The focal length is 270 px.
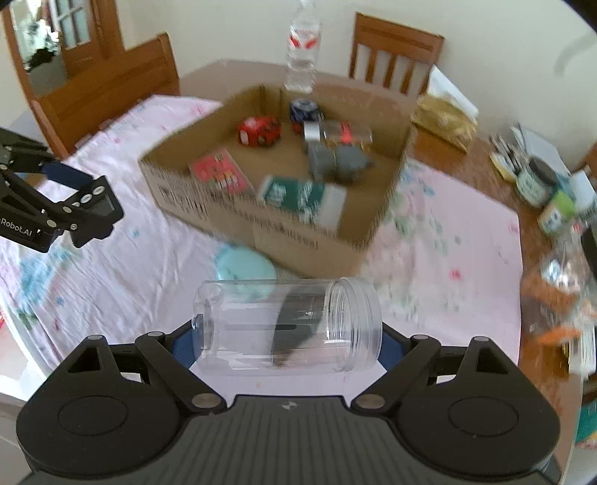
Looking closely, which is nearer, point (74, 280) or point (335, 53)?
point (74, 280)

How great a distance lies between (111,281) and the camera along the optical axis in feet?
0.857

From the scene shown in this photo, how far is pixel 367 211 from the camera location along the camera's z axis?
0.303 m

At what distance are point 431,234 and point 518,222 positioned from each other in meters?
0.202

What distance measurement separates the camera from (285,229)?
8.77 inches

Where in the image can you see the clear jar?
(287,328)

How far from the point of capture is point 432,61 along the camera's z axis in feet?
2.738

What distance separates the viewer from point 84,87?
41.4 centimetres

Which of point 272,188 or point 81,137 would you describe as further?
point 81,137

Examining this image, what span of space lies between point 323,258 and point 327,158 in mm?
134

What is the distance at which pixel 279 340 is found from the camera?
11.2cm

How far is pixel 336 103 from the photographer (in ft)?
1.166

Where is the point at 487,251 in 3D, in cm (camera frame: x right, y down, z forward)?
(26.4, -0.6, 30.1)

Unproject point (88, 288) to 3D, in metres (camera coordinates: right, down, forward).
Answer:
(-0.227, 0.037, 0.254)

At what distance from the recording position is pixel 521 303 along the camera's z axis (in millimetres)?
256

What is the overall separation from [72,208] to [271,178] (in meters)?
0.186

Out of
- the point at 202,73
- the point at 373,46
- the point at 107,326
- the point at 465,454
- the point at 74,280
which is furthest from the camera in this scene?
the point at 373,46

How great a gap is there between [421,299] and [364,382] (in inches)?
4.20
